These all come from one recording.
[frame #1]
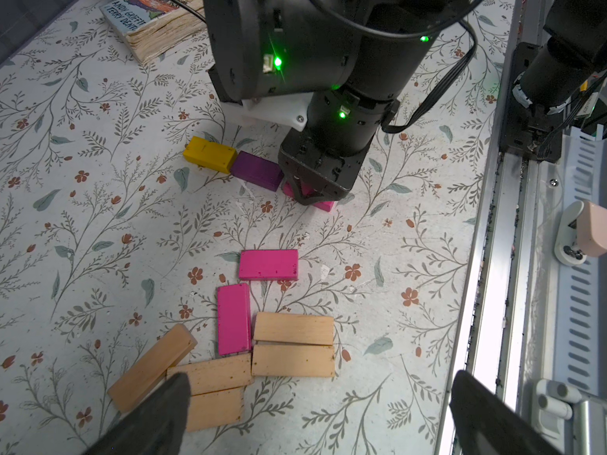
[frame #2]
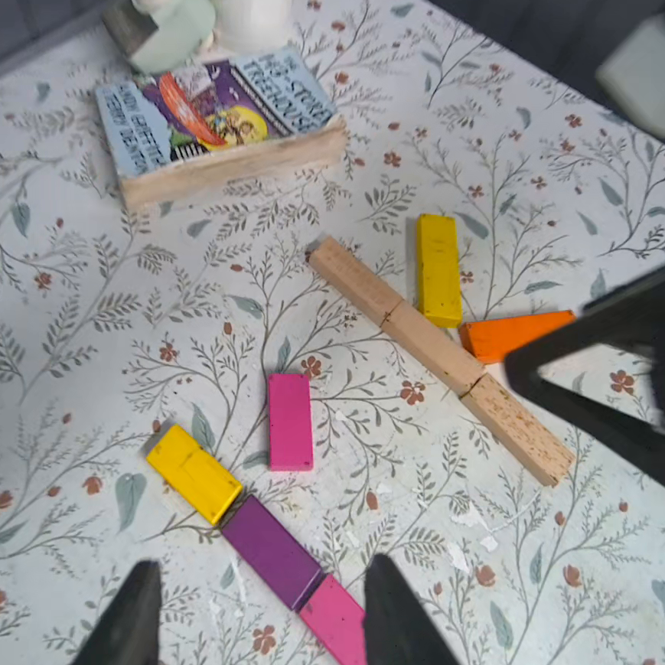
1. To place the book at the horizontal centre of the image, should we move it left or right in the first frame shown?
Right.
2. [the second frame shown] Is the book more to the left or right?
Left.
